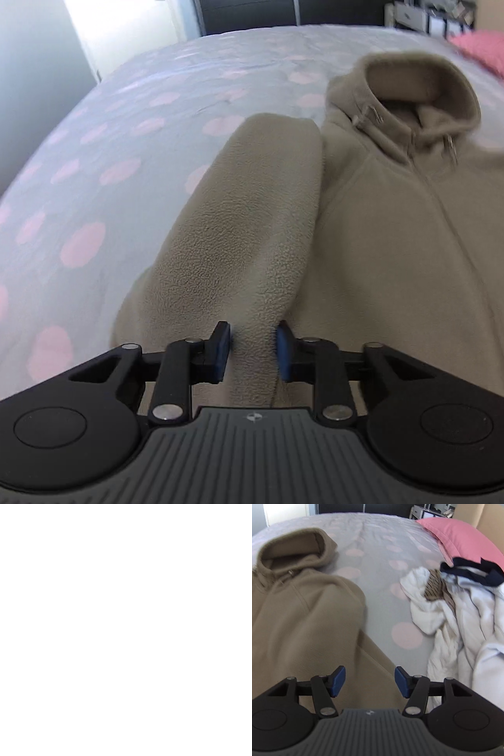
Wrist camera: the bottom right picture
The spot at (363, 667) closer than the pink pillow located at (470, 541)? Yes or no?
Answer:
Yes.
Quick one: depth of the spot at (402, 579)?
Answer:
Around 41.7 centimetres.
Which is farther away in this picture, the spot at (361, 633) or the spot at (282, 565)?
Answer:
The spot at (282, 565).
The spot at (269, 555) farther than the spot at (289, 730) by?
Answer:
Around 30.7 centimetres.
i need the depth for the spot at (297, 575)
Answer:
Around 35.9 centimetres.
